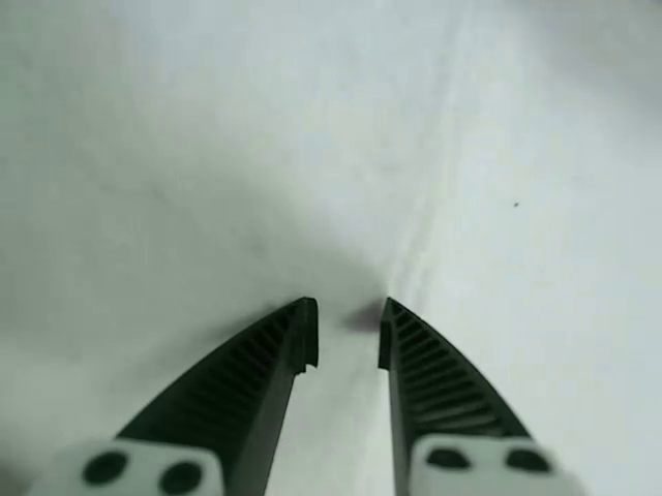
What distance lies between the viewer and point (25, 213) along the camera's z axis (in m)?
0.107

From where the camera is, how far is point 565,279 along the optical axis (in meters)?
0.134

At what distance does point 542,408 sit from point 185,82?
13.8cm

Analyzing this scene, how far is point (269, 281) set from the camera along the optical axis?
120 millimetres

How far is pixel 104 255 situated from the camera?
0.367ft

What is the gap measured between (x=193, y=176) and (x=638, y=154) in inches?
4.54

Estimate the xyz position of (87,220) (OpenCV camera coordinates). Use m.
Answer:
(-0.055, -0.005, 0.109)

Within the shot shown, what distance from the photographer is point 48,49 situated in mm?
98

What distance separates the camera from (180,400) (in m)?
0.090

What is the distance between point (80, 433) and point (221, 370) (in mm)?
54

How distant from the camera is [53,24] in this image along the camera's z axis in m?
0.097

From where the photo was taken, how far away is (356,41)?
10.8cm

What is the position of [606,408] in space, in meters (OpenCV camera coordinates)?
(0.089, 0.053, 0.149)

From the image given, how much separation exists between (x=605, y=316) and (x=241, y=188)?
11.2cm

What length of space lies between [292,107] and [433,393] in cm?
6.9

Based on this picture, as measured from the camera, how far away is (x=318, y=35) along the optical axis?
106mm

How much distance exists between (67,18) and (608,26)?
0.125 metres

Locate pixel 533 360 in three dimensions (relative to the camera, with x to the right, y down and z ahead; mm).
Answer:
(62, 35, 140)

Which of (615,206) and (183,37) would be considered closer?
(183,37)

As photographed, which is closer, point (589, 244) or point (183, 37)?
point (183, 37)
